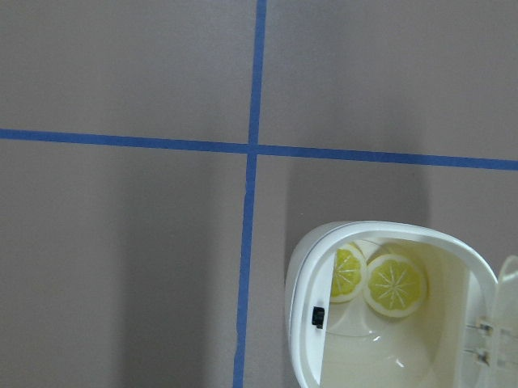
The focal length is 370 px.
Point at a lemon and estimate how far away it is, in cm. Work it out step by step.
Position in the image: (394, 291)
Opposite edges: (390, 316), (401, 255)
Size in pixels = √((401 − 390)² + (316 − 255)²) = 62 px
Physical size ≈ 6.0 cm
Distance from the camera = focal length × physical size ÷ size in pixels = 370 × 6.0 ÷ 62 = 35.8 cm
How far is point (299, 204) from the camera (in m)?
0.377
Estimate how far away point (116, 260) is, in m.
0.376
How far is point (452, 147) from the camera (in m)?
0.379
